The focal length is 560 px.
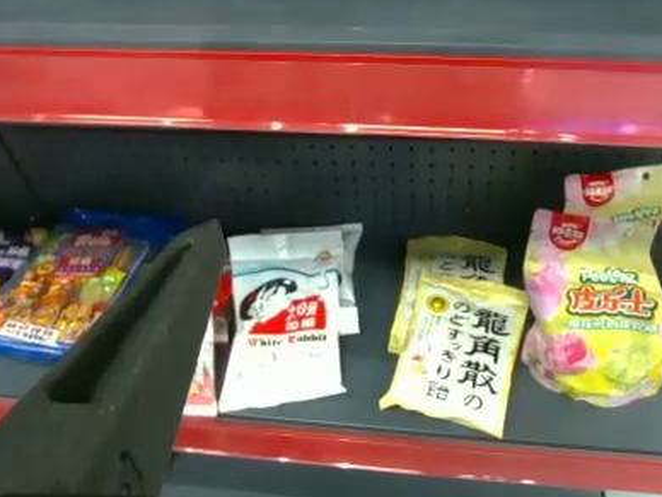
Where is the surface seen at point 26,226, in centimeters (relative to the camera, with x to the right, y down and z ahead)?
(-44.8, -3.2, 89.1)

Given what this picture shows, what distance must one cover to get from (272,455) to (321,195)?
32.8 centimetres

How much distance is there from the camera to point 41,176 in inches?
32.64

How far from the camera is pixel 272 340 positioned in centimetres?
64.2

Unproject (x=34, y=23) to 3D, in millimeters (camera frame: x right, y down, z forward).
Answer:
(-169, -130, 348)

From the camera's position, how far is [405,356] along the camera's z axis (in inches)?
24.25

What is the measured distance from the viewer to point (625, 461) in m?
0.540

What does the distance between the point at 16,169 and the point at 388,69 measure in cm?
71.6

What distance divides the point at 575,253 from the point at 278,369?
0.336 meters

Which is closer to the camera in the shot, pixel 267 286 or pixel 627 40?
pixel 627 40

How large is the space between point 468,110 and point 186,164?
1.789 ft

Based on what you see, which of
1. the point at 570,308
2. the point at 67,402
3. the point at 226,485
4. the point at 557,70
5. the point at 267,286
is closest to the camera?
the point at 67,402

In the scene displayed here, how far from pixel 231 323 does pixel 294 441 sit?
0.529 ft

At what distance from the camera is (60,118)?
1.088ft

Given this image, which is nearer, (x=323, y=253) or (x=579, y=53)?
(x=579, y=53)

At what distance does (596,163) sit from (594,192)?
130mm

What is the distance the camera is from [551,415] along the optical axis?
1.877 feet

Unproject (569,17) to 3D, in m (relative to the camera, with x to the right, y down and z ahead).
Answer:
(0.132, -0.127, 0.300)

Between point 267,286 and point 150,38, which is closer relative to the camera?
point 150,38

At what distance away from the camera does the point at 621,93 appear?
10.41 inches

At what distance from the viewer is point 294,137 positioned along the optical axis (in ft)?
2.299

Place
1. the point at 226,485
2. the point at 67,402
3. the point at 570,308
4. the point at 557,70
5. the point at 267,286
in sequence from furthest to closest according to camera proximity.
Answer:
the point at 226,485 → the point at 267,286 → the point at 570,308 → the point at 557,70 → the point at 67,402

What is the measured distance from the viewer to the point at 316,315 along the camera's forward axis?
65.1 centimetres
